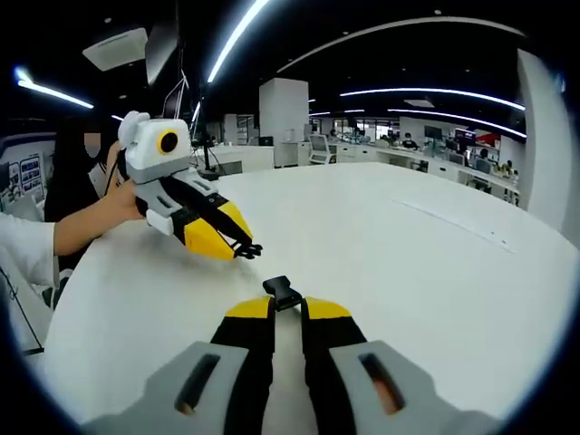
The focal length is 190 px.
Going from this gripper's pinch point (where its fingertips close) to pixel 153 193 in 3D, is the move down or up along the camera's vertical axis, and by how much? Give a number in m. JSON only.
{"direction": "up", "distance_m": 0.077}

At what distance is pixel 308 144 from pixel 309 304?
12.953 feet

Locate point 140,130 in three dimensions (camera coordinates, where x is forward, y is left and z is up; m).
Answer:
(0.132, 0.150, 0.086)

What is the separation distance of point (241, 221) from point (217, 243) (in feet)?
0.123

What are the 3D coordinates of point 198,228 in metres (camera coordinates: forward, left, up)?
(0.148, 0.076, -0.011)

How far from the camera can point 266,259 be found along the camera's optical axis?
0.197 metres

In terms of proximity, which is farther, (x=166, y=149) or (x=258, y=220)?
(x=258, y=220)

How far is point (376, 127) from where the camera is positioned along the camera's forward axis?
511.7cm

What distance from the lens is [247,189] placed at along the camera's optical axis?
455 mm

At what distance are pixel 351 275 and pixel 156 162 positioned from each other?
221 mm

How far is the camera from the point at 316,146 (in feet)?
10.866

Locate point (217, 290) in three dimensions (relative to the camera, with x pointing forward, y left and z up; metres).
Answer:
(0.149, 0.063, -0.065)

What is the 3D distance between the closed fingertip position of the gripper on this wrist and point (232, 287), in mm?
68

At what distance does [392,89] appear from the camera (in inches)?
137.34

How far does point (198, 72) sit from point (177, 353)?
16.158 feet

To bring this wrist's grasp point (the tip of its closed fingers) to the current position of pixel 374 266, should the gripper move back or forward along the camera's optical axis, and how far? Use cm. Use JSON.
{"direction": "forward", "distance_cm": 5.3}

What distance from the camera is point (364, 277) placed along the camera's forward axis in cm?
16.6

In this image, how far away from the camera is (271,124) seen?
14.674ft

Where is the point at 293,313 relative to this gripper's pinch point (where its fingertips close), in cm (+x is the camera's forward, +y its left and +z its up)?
(0.2, 0.9, -1.7)

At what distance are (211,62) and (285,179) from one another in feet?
14.059

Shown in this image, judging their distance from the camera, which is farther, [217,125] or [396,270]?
[217,125]

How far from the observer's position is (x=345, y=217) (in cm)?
30.2

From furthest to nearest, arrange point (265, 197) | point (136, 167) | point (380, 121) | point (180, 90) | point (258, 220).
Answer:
point (380, 121) → point (180, 90) → point (265, 197) → point (258, 220) → point (136, 167)

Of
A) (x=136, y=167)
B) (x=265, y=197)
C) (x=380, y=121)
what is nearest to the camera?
(x=136, y=167)

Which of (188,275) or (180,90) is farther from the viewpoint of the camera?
(180,90)

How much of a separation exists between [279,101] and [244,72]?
1.266 m

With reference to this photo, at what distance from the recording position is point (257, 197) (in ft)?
1.303
